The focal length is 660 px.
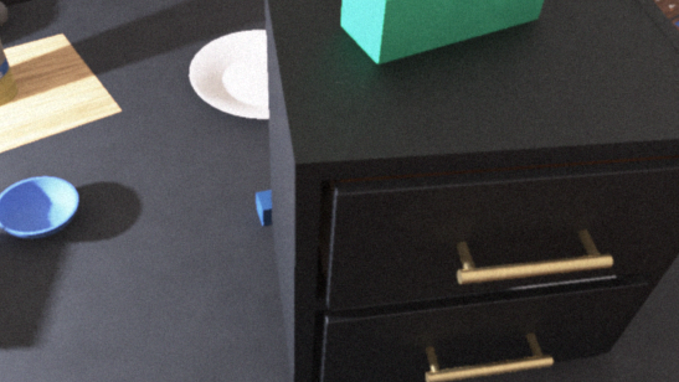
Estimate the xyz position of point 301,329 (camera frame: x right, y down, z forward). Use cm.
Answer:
(-3.3, 12.2, 58.3)

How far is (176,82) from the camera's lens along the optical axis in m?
1.02

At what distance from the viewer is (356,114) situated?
0.47m

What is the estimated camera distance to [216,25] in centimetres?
113.2

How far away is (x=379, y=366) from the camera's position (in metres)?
0.64

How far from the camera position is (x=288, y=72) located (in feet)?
1.64

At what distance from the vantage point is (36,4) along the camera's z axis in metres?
1.14

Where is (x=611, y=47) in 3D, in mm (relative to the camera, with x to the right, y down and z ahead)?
(234, -123, 556)

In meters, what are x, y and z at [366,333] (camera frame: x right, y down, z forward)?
(0.025, 0.127, 0.585)

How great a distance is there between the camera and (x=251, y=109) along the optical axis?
3.190ft

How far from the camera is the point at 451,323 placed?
598 mm

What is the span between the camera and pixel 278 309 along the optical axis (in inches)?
29.68
